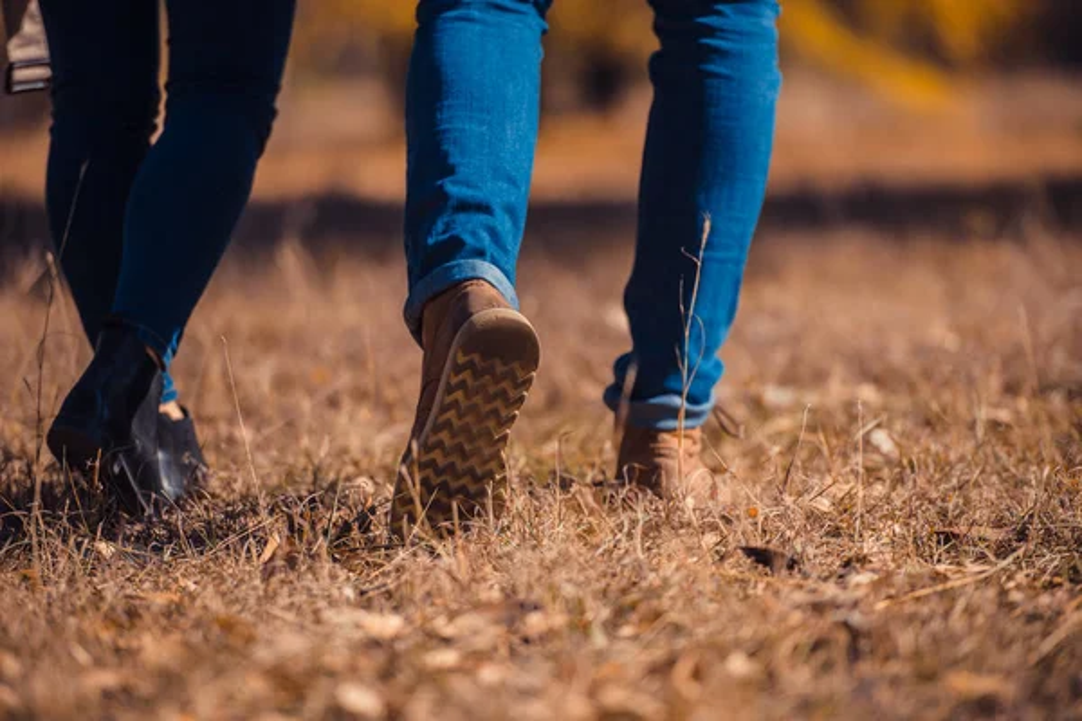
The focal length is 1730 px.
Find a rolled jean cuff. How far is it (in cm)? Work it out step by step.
Pixel: (451, 280)
Endpoints: (406, 303), (502, 271)
Apparent span = √((502 - 406)² + (303 - 271)²) = 101 px
Physical span ≈ 10.8 cm
Distance = focal length × physical span / apparent span = 1730 × 10.8 / 101 = 185.0 cm
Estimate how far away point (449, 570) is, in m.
1.79
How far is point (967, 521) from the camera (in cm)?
198.5
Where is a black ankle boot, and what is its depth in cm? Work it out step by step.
Pixel: (118, 422)
Endpoints: (107, 325), (132, 511)
Apparent span = √((132 - 107)² + (511 - 325)²) = 188 px
Physical span ≈ 21.8 cm
Distance = focal length × physical span / apparent span = 1730 × 21.8 / 188 = 200.6 cm
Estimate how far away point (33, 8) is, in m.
2.22
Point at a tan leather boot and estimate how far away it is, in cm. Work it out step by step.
Pixel: (464, 408)
Endpoints: (435, 529), (491, 287)
Apparent span = √((491 - 435)² + (529 - 287)²) = 248 px
Physical span ≈ 26.0 cm
Distance = focal length × physical span / apparent span = 1730 × 26.0 / 248 = 181.4 cm
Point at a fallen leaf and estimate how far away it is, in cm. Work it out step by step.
Pixel: (978, 685)
Endpoints: (944, 680), (1012, 689)
Apparent span = √((1012 - 944)² + (689 - 680)²) = 69 px
Physical span ≈ 6.2 cm
Distance = focal length × physical span / apparent span = 1730 × 6.2 / 69 = 155.4 cm
